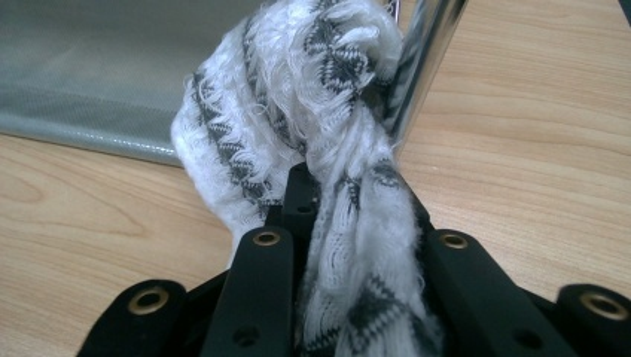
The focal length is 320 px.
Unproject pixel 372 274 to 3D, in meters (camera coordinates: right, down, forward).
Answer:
(0.012, 0.020, 0.067)

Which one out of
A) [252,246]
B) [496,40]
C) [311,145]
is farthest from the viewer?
[496,40]

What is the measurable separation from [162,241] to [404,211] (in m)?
0.092

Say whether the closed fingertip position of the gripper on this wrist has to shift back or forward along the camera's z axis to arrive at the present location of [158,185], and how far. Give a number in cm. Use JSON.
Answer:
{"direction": "forward", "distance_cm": 2.4}

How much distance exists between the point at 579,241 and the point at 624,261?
1.6 centimetres

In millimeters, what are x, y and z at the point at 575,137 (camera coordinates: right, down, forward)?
(130, -20, 160)

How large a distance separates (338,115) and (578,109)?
0.158 meters

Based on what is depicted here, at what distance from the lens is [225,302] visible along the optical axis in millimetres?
55

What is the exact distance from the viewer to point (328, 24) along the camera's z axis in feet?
0.289

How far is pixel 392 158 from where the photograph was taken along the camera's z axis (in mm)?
92

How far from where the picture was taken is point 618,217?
0.447 feet

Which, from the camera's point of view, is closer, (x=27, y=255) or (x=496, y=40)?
(x=27, y=255)

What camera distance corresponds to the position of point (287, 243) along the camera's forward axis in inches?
2.83

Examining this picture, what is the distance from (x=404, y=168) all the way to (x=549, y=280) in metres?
0.069

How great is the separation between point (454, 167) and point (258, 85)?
0.097m

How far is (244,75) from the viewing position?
0.350 ft

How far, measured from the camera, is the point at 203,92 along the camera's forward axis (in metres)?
0.113

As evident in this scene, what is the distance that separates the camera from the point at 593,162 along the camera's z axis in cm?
15.2

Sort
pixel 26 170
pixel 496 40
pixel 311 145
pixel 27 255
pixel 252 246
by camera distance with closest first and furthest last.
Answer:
pixel 252 246 < pixel 311 145 < pixel 27 255 < pixel 26 170 < pixel 496 40

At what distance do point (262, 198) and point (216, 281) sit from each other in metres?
0.038

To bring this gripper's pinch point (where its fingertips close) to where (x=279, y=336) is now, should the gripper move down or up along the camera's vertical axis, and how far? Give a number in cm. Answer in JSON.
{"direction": "down", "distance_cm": 1.7}

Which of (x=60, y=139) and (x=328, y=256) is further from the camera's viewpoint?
(x=60, y=139)

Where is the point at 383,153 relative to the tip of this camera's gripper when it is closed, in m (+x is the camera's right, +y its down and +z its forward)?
(0.010, -0.013, -0.022)

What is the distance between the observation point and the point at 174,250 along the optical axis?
12.2 cm

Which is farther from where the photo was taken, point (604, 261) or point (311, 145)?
point (604, 261)

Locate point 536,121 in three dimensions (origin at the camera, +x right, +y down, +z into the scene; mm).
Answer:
(114, -29, 165)

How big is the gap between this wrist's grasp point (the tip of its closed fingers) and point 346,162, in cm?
2.6
